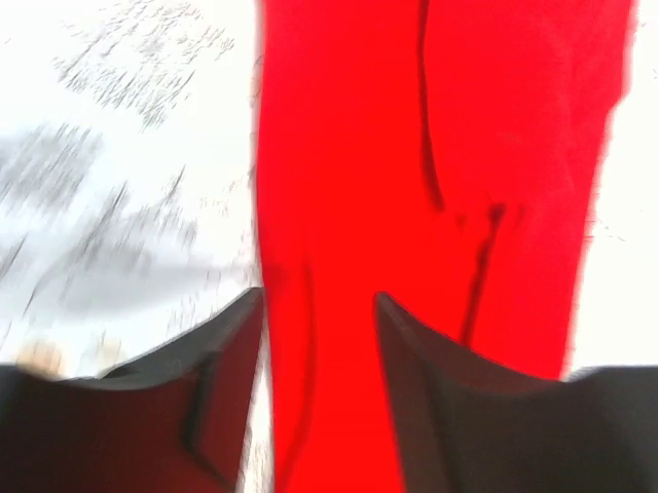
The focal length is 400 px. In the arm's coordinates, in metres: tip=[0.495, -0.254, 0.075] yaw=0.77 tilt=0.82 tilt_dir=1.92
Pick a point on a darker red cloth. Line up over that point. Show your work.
Darker red cloth: pixel (398, 102)
Going straight down, the gripper lands at: (271, 270)
Offset right in the image ~ 0.064 m
Offset up in the image ~ 0.085 m
Image right, in the arm's axes = (cos(yaw), sin(yaw)) = (cos(0.77), sin(0.77)) = (0.718, 0.696)
Image up, in the arm's axes = (-sin(yaw), cos(yaw)) = (-0.696, 0.718)
Move = offset right * image right + offset up * image up = 0.064 * (0.718, 0.696) + 0.085 * (-0.696, 0.718) = (-0.013, 0.106) m
Goal = tip + move = (0.495, -0.254) + (-0.013, 0.106) = (0.482, -0.148) m
Length of the move = sqrt((-0.013)**2 + 0.106**2) = 0.107 m
Lined up before the move (within 0.02 m)? 0.107 >= 0.02, so no
